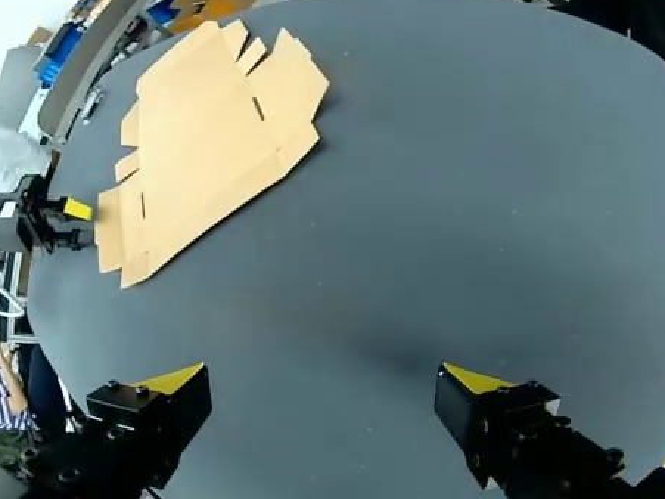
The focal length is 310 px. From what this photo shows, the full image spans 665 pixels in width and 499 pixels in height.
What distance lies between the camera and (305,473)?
0.687 ft

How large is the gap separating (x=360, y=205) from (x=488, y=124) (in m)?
0.13

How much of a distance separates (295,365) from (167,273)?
7.04 inches

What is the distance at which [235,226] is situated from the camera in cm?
28.2

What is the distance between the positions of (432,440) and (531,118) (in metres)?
0.27

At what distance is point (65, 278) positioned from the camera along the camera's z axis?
0.41 meters

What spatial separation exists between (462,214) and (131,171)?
430 mm

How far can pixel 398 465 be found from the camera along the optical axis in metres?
0.19

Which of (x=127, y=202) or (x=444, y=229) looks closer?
(x=444, y=229)

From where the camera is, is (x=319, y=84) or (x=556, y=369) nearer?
(x=556, y=369)

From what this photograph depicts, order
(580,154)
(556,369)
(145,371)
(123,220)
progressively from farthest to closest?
(123,220), (145,371), (580,154), (556,369)

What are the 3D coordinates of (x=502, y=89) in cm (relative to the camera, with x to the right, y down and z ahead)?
(15.0, -14.4, 22.0)

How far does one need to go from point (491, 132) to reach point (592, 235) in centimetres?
11.5

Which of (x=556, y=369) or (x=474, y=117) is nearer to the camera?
(x=556, y=369)

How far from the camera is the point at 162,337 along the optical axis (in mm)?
290

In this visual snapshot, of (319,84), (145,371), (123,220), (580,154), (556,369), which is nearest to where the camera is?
(556,369)

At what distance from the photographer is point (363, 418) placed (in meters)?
0.21

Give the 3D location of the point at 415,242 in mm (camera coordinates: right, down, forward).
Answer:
(60, -5, 223)

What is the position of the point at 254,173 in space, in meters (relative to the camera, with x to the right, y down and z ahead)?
(-0.075, -0.073, 0.287)

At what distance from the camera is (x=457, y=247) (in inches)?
8.30

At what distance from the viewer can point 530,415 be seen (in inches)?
2.52

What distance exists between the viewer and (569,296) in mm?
174

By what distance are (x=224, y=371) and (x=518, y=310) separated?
24.7 centimetres
